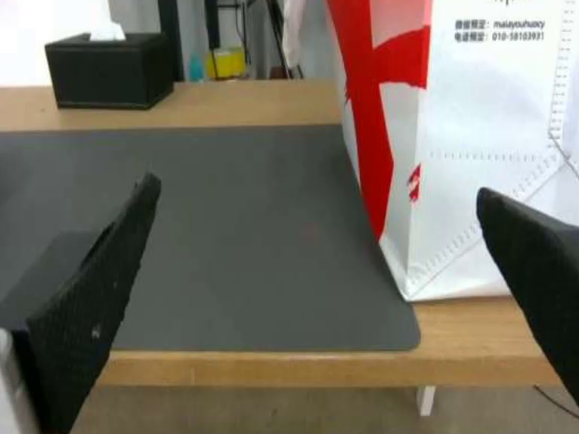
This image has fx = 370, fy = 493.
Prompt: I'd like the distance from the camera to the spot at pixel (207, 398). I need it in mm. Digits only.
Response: 1185

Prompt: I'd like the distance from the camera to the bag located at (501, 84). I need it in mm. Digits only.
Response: 233

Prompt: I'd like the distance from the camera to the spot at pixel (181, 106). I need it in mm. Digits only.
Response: 712

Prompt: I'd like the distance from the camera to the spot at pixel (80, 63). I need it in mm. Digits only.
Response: 679

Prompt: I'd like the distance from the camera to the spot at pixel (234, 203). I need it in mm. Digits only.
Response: 427

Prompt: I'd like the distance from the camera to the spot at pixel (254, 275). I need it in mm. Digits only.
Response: 330

